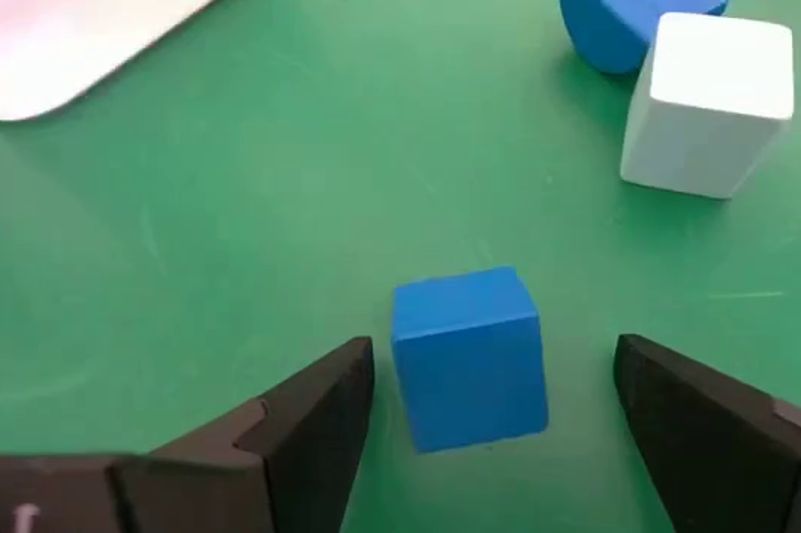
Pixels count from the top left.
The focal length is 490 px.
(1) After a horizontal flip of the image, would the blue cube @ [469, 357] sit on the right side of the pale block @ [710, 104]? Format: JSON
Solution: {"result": "yes"}
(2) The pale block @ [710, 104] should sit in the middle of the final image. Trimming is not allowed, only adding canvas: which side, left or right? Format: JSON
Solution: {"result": "right"}
